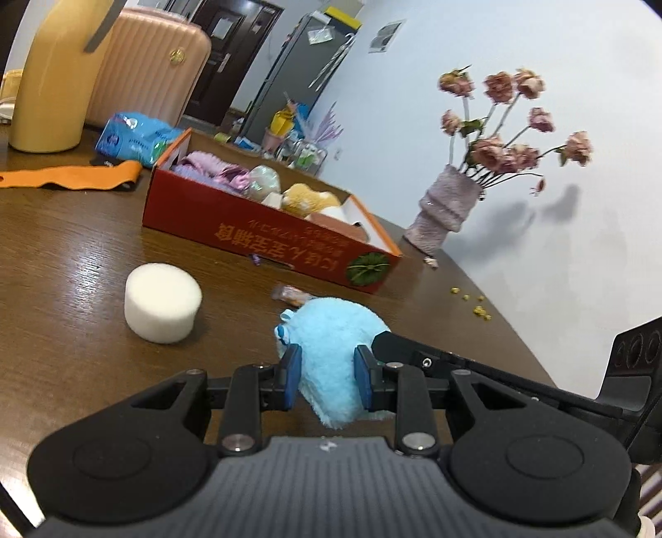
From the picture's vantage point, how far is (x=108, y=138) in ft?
1.14

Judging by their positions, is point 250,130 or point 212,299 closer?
point 212,299

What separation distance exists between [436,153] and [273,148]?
5.817 feet

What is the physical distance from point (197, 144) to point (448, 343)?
0.51 meters

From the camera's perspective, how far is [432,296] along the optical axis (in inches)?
22.19

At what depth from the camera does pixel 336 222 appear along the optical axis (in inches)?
17.00

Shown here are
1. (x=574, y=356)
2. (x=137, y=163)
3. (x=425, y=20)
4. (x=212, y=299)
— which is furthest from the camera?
(x=425, y=20)

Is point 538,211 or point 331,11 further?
point 331,11

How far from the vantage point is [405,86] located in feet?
4.84

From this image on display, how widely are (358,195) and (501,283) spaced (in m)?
1.02

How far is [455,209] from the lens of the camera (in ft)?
2.40

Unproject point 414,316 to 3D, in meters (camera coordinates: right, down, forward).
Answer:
(0.128, 0.061, 0.456)

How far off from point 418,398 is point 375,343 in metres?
0.08

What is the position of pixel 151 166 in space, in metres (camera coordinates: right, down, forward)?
(-0.274, -0.167, 0.394)

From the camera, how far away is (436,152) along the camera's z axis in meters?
1.16

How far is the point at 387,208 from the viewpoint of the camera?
1.38 meters

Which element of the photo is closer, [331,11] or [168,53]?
[168,53]

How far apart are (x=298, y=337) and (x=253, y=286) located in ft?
0.56

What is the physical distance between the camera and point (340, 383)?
13.8 centimetres

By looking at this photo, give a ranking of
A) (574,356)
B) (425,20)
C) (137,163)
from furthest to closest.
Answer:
(425,20) → (574,356) → (137,163)

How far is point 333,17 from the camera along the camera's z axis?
7.576ft

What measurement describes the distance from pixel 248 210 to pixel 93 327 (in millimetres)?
195

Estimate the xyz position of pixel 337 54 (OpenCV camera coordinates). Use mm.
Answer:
(69, -2181, 2481)
